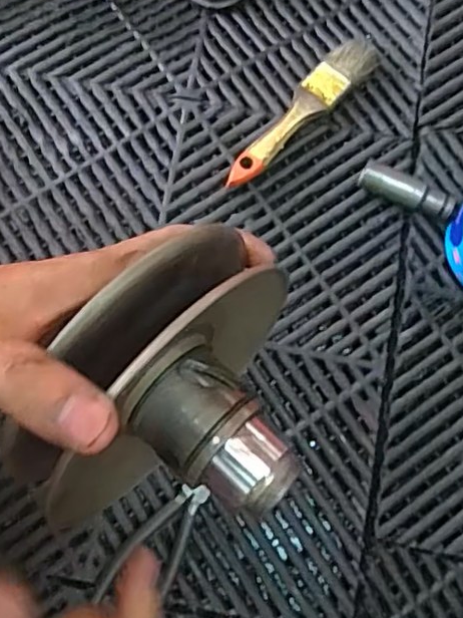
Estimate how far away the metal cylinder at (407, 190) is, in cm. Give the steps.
Edges: (361, 170), (453, 213)
Actual span across the view ~ 8.7 cm
Span in pixels = sqrt((453 - 361)**2 + (213 - 170)**2) = 102 px
Focal length ~ 620 px
Distance = focal length * actual span / span in pixels = 620 * 8.7 / 102 = 52.9 cm
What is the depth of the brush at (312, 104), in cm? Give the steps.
Edges: (225, 182), (375, 46)
Actual span across the view ~ 17.8 cm
Span in pixels = sqrt((375 - 225)**2 + (182 - 46)**2) = 202 px
Distance = focal length * actual span / span in pixels = 620 * 17.8 / 202 = 54.6 cm
